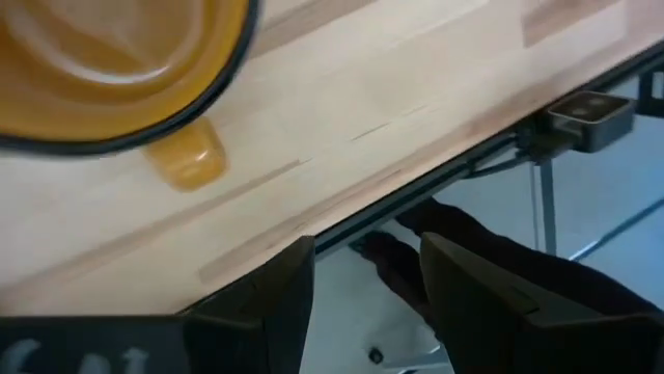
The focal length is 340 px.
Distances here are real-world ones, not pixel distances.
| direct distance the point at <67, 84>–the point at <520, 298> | 20.1 cm |
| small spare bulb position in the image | Not in frame |
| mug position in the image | <114, 57> |
